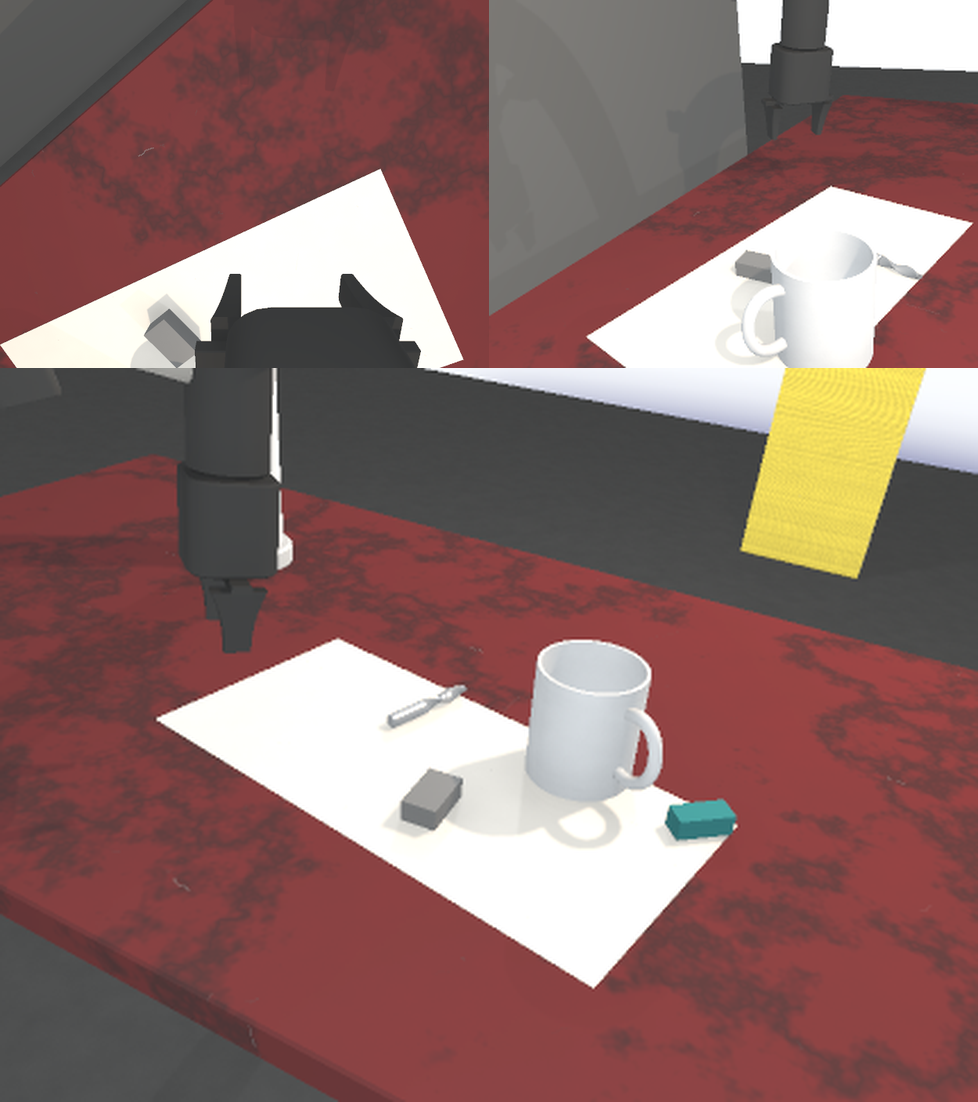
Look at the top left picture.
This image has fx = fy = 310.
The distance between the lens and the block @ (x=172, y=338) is 0.29 metres.
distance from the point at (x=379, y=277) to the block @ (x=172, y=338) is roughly 0.20 metres
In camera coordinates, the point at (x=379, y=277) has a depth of 0.28 metres.
